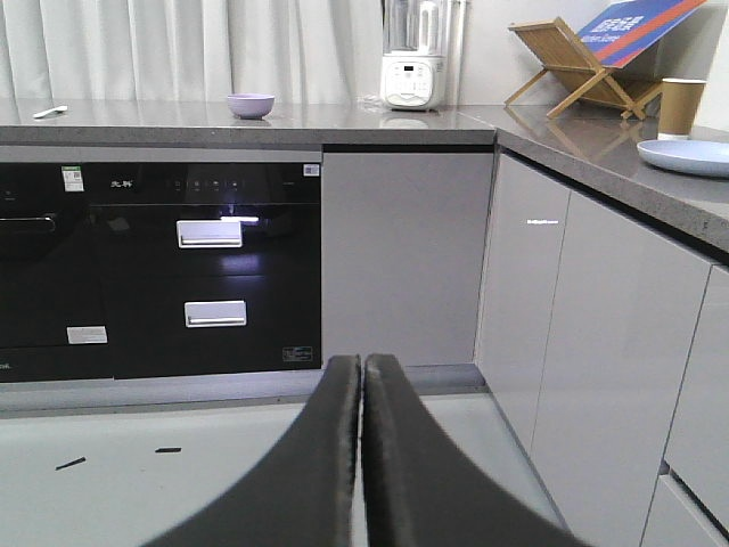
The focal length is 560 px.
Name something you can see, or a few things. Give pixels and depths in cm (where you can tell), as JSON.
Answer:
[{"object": "grey countertop", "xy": [170, 117]}, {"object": "pale floor", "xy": [137, 480], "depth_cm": 139.4}, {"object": "side counter", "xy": [592, 143]}]

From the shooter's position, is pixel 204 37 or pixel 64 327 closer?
pixel 64 327

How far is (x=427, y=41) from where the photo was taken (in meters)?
1.750

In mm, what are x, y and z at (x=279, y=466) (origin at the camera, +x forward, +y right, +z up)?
(76, -11, -28)

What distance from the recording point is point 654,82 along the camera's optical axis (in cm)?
166.2

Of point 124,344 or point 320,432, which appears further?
point 124,344

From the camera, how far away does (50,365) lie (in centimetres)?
157.8

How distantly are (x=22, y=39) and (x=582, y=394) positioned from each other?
1955mm

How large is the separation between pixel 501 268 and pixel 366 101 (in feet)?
2.880

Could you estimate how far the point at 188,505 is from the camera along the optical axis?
1.311 metres

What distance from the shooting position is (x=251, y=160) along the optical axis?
1438 millimetres

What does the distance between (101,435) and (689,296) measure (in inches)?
57.80

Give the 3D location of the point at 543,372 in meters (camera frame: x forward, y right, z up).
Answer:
(1.226, 0.387, -0.251)

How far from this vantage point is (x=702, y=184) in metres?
0.886

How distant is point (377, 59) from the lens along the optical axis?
6.519 ft

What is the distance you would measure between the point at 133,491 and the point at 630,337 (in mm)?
1152

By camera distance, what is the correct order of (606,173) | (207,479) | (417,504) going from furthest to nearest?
1. (207,479)
2. (606,173)
3. (417,504)

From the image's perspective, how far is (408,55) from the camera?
68.45 inches
